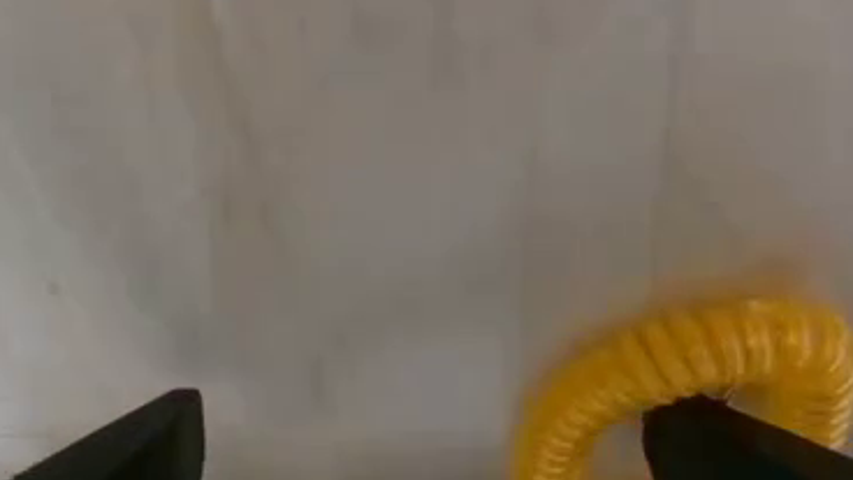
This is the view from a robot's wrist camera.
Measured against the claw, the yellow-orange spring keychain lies right.
